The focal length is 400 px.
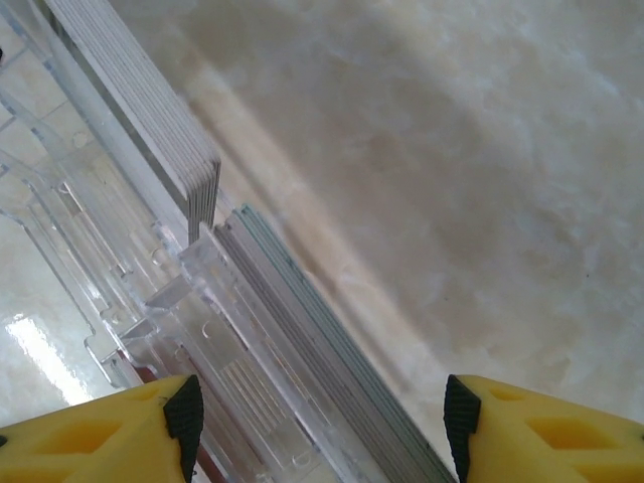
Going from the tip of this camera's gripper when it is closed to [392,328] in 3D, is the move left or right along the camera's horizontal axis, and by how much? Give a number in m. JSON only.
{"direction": "right", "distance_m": 0.036}

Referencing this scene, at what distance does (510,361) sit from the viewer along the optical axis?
20.0cm

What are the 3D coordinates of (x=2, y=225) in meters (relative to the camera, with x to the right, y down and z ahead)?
(-0.173, -0.011, 0.212)

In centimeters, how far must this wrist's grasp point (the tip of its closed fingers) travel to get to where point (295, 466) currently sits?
13.0

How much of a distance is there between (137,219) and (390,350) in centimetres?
15.0

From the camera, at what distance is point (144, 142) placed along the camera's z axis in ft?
0.315

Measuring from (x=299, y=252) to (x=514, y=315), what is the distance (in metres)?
0.115

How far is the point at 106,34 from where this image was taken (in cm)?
9.7

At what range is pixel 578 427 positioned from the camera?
6.8 cm

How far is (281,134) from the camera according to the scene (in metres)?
0.212

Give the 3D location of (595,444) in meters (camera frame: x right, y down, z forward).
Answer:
(0.045, 0.033, 0.064)

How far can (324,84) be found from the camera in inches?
8.40

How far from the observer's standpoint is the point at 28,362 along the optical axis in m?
0.206

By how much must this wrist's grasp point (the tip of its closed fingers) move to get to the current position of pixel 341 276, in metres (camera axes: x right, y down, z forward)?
(0.009, -0.020, 0.112)

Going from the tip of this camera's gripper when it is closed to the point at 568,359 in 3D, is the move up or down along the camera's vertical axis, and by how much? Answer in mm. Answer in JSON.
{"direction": "down", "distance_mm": 22}

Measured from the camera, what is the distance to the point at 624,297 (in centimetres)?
20.0

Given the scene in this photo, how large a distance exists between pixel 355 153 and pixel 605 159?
131 mm

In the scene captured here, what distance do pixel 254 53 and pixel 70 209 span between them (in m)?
0.131

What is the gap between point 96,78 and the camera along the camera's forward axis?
101 mm

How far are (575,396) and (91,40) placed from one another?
24.5 centimetres

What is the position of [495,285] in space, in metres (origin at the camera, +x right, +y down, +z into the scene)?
(0.089, 0.020, 0.203)

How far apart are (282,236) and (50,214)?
12.7 centimetres
